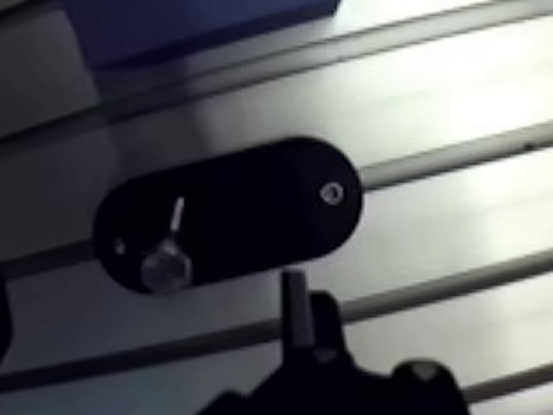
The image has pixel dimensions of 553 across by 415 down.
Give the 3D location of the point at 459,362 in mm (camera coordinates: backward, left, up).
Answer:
(-268, -76, -64)

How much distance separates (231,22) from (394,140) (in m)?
0.096

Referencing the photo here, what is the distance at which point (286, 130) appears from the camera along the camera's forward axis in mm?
254

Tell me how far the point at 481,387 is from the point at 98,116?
0.196m

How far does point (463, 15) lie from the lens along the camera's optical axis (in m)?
0.246

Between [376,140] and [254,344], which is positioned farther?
[254,344]

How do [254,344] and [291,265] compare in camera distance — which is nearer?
[291,265]

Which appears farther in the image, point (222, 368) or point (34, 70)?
point (222, 368)

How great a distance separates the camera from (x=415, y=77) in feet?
0.810

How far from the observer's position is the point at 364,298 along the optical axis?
270 mm

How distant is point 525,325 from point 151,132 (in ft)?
0.554

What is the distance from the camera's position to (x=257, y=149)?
249 millimetres

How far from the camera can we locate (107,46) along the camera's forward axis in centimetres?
18.1

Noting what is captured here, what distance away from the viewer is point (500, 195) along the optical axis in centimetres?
25.4

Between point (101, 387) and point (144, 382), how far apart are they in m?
0.020

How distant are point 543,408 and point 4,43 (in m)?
0.274

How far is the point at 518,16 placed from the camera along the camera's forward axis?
0.244m

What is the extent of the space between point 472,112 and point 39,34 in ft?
0.559

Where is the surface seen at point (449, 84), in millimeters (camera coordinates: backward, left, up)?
(-247, -65, 46)

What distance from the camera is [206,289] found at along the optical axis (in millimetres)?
267

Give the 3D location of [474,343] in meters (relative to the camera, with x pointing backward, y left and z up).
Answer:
(-0.266, -0.081, -0.055)
